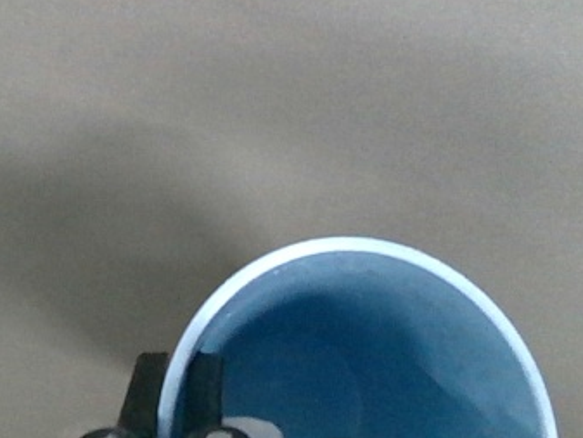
The camera sees the surface at (177, 40) at a depth of 20.5 cm.
In this image, the depth of the surface at (224, 288) is roughly 13.9 cm.
From the look of it, the surface at (208, 82) is 21.5 cm from the camera.
Seen from the camera, of the surface at (575, 317) and the surface at (113, 206) the further one is the surface at (575, 317).
The surface at (210, 134) lies at roughly 22.5 cm from the camera.
